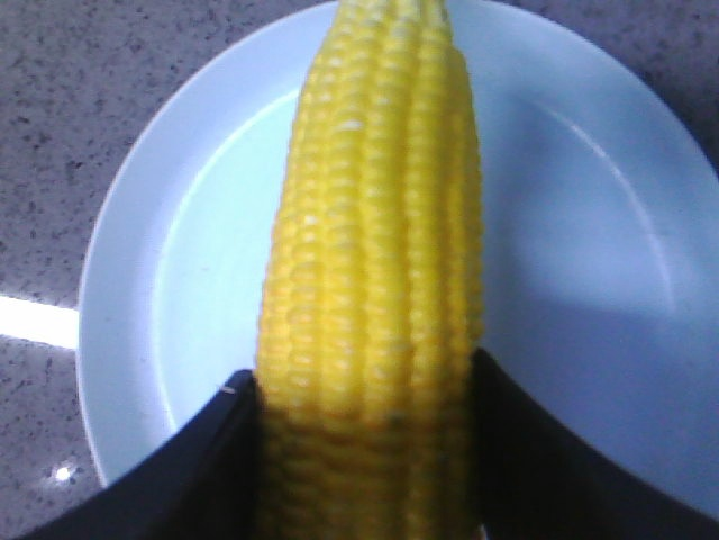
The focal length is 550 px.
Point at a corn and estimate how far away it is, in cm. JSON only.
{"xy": [371, 326], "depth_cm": 10.3}
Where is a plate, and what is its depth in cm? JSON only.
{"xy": [602, 191], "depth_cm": 14.5}
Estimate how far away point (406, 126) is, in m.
0.112
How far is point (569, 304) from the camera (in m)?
0.148
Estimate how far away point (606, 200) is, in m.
0.145
